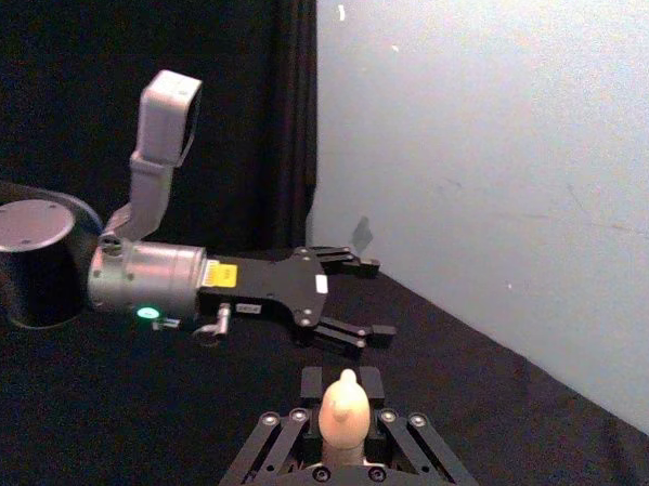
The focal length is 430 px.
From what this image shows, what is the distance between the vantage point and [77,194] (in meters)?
0.824

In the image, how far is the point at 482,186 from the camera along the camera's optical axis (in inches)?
21.71

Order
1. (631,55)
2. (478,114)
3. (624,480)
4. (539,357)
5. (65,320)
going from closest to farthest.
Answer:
(65,320)
(624,480)
(631,55)
(539,357)
(478,114)

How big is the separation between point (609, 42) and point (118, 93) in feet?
2.576

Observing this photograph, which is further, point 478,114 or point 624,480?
point 478,114

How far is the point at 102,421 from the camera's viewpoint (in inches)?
14.06

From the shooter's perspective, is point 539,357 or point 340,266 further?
point 539,357

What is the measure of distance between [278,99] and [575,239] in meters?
0.678

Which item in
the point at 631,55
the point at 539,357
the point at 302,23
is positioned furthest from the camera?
the point at 302,23

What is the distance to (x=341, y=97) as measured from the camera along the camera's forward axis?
838 millimetres

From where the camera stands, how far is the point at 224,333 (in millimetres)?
297

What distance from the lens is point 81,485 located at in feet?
0.979

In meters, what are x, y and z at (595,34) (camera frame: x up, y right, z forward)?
(0.204, 0.264, 0.415)

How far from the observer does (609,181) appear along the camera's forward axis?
0.413 m

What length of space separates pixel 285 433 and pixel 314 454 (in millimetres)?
14

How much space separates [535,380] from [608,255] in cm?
15.2

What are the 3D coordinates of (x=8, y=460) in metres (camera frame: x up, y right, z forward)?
(-0.163, -0.236, 0.313)

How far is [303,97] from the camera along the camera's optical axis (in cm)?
91.9

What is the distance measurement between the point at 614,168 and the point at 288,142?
650mm

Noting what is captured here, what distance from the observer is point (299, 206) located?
0.980m

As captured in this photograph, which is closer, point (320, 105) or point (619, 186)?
point (619, 186)

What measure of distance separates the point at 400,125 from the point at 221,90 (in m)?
0.413

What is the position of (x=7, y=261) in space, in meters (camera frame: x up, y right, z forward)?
(-0.012, -0.205, 0.271)
